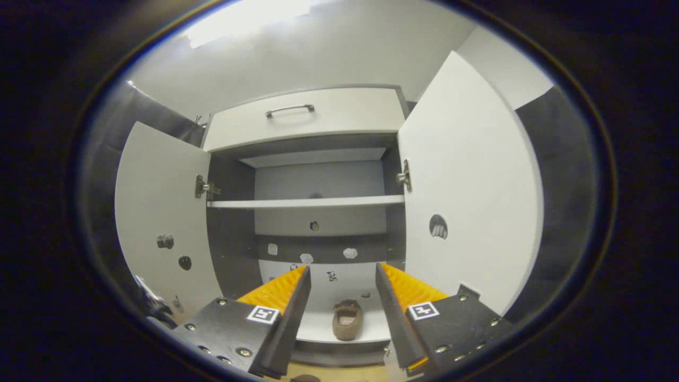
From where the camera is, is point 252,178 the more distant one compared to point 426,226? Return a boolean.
True

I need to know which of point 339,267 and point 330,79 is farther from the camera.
My answer is point 330,79.

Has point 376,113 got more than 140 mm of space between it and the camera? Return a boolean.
True

